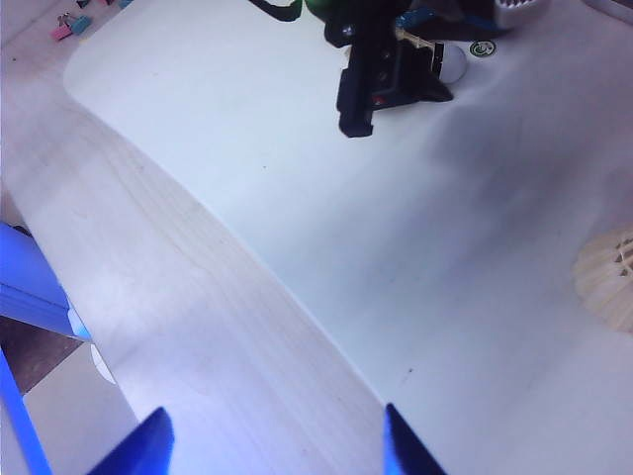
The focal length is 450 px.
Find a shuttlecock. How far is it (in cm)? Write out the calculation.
Position in the image: (603, 271)
Opposite edges: (603, 235), (603, 319)
Apparent size = 319 − 235 = 84 px
Actual size ≈ 4.8 cm
Distance = focal length × actual size ÷ apparent size = 450 × 4.8 ÷ 84 = 25.7 cm
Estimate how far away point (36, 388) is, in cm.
129.7
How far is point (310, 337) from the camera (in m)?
0.340
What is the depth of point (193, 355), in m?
0.360
